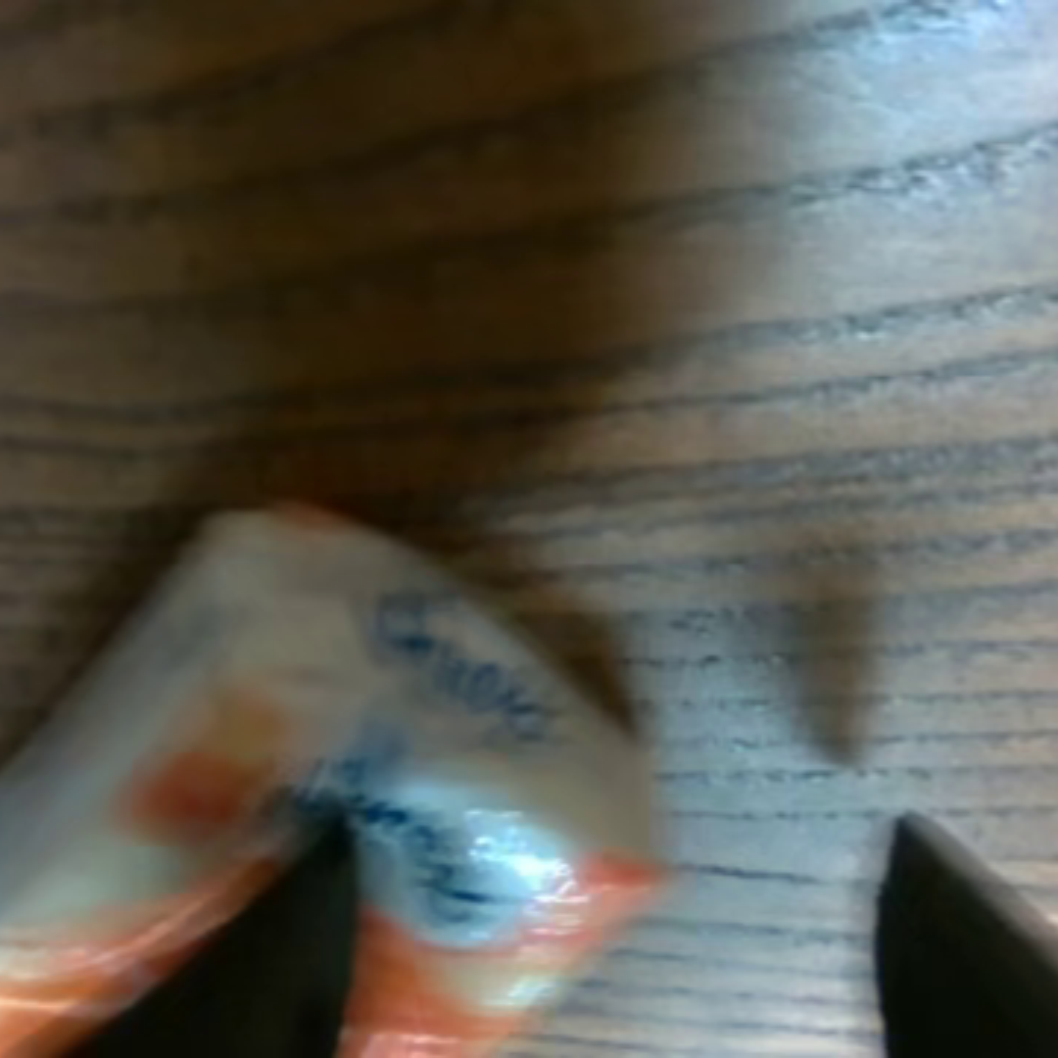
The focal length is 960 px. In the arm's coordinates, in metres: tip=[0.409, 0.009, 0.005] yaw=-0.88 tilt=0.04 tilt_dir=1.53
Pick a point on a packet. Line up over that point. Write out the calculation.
Packet: pixel (312, 692)
Where the gripper would land: (599, 863)
Offset right in the image ≈ -0.026 m
Offset up in the image ≈ 0.020 m
Image right, in the arm's axes = (cos(yaw), sin(yaw)) = (cos(-0.88), sin(-0.88)) = (0.637, -0.771)
Image up, in the arm's axes = (-sin(yaw), cos(yaw)) = (0.771, 0.637)
Move = offset right × image right + offset up × image up = -0.026 × (0.637, -0.771) + 0.020 × (0.771, 0.637) = (-0.001, 0.033) m
Goal = tip + move = (0.409, 0.009) + (-0.001, 0.033) = (0.408, 0.042) m
Length of the move = √((-0.001)² + 0.033²) = 0.033 m
Lined up before moving (within 0.02 m)? 0.033 ≥ 0.02, so no
